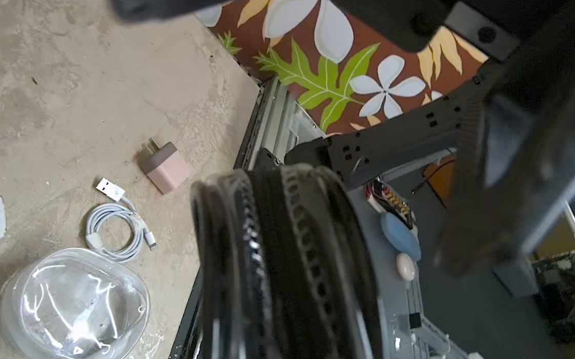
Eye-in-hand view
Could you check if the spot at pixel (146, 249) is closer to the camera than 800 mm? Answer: Yes.
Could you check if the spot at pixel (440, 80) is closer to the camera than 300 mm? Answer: No.
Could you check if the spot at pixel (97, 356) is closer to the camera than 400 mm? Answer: Yes.
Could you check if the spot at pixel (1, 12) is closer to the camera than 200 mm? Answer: No.
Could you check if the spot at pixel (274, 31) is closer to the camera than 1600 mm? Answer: Yes.
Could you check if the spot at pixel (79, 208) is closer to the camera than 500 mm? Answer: Yes.
